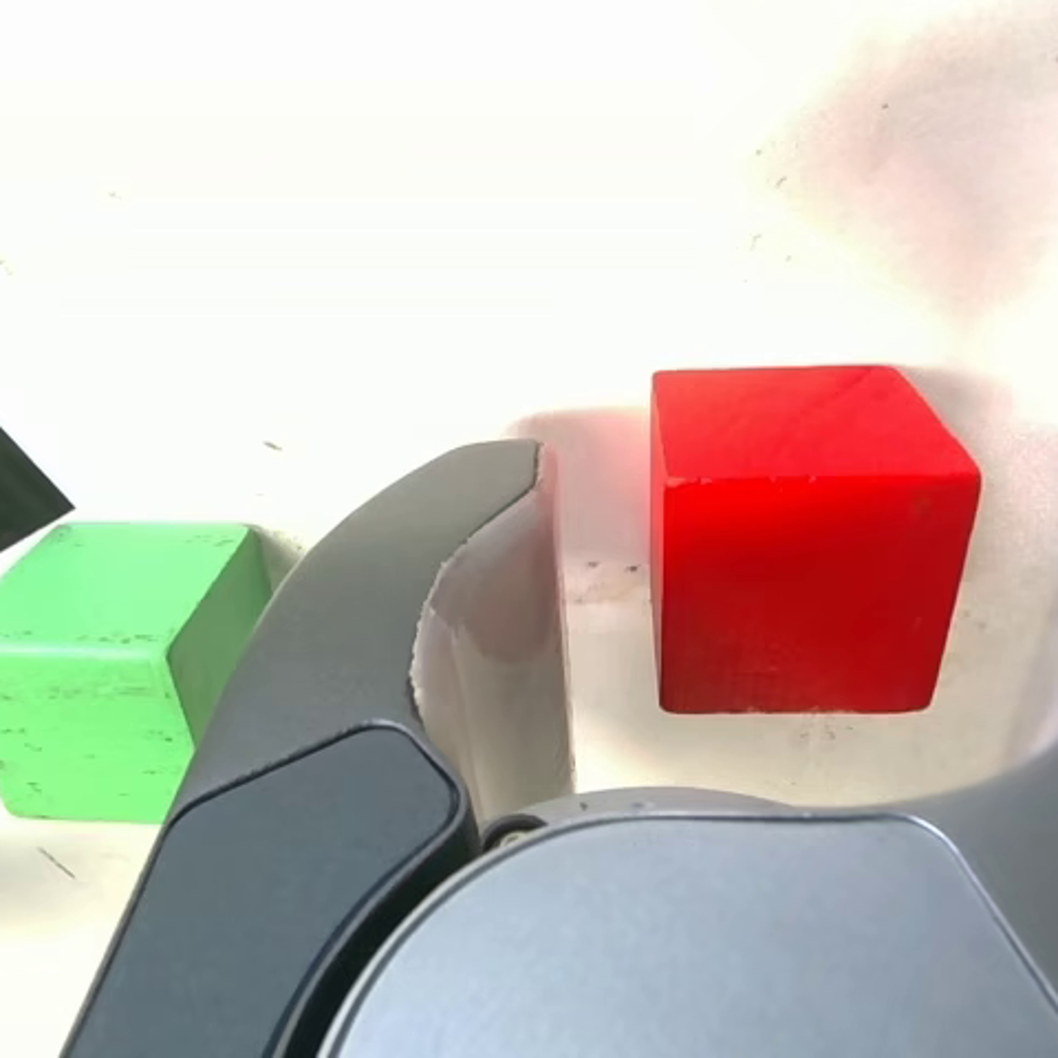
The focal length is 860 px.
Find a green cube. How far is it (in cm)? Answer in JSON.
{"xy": [84, 671], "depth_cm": 13.5}
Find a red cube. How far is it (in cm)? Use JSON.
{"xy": [814, 497], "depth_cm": 11.0}
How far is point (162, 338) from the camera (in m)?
0.147
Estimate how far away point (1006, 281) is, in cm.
13.4
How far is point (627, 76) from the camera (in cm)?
12.3
